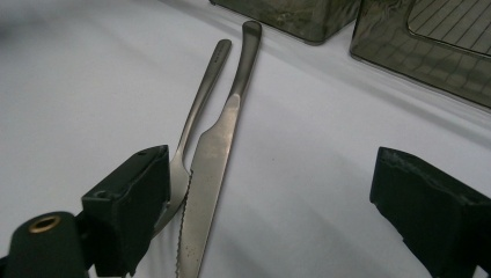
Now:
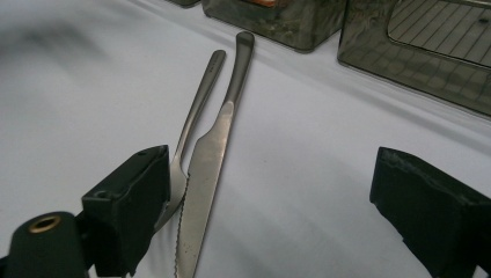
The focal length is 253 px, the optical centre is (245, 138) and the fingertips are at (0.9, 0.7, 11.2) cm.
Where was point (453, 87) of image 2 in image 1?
[474, 85]
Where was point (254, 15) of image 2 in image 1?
[262, 3]
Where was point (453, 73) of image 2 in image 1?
[474, 70]
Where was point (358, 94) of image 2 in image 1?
[371, 90]
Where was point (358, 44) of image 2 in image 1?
[373, 36]
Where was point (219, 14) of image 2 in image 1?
[224, 1]
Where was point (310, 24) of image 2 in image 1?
[323, 15]
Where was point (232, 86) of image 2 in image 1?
[239, 78]
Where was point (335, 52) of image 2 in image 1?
[347, 45]
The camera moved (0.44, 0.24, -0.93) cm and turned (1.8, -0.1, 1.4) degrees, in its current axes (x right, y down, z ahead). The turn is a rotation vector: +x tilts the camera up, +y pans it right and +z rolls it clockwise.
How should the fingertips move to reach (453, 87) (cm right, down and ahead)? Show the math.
Same point in image 1: (474, 85)
Lens distortion: small
Corrected for the turn = (474, 85) rotated by (-1.8, 0.1, -1.4) degrees = (472, 88)
Disparity in x = 472 - 453 = 19 px
Pixels from centre = 472 - 245 = 227 px
Depth = (focal length · move right - pixels from centre · move ahead) / disparity = (253 · 0.44 - 227 · (-0.93)) / 19 = (111.32 - (-211.11)) / 19 = 322.43 / 19 = 17.0 cm
Right of the camera ≈ 14.2 cm
Down from the camera ≈ -3.5 cm
From the fingertips = (right, down, depth) - fingertips = (14.2, -3.5, 17.0) - (0.9, 0.7, 11.2) = (13.3, -4.2, 5.8) cm
Would the fingertips close on that exact spot? no
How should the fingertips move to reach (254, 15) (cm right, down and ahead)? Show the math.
Same point in image 1: (262, 3)
Lens distortion: small
Corrected for the turn = (262, 3) rotated by (-1.8, 0.1, -1.4) degrees = (259, 13)
Disparity in x = 259 - 254 = 5 px, too small to triangulate
Depth ≈ 23.7 cm
Right of the camera ≈ 0.9 cm
Down from the camera ≈ -11.7 cm
From the fingertips = (right, down, depth) - fingertips = (0.9, -11.7, 23.7) - (0.9, 0.7, 11.2) = (0.0, -12.4, 12.5) cm
Would the fingertips close on that exact spot? no
